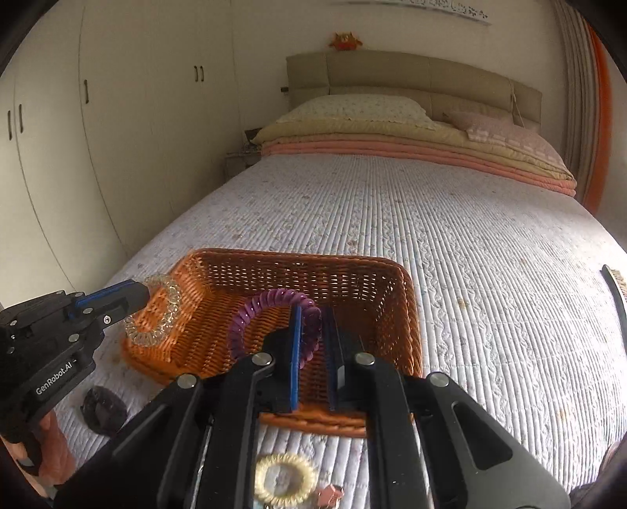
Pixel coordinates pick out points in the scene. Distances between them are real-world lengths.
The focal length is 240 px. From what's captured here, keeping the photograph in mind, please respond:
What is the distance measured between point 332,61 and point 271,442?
1764 millimetres

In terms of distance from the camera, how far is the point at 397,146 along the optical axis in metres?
0.915

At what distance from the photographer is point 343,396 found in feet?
0.231

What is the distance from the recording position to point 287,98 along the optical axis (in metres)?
1.551

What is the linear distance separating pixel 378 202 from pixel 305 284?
0.353 meters

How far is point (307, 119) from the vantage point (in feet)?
3.160

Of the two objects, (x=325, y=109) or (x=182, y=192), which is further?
(x=182, y=192)

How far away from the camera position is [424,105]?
1.174 m

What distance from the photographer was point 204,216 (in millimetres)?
548

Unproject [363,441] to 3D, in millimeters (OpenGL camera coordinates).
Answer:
(45, -165, -163)

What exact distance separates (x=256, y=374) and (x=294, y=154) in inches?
42.03

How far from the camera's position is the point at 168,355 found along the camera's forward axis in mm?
227

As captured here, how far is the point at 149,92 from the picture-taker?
855 mm

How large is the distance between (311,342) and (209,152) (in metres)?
1.716

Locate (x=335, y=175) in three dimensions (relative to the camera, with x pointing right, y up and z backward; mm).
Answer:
(73, 252, -734)

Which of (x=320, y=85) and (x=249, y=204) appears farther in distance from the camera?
(x=320, y=85)

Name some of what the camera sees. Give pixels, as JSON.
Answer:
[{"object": "purple spiral hair tie", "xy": [270, 309]}]

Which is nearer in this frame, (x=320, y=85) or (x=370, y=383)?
(x=370, y=383)
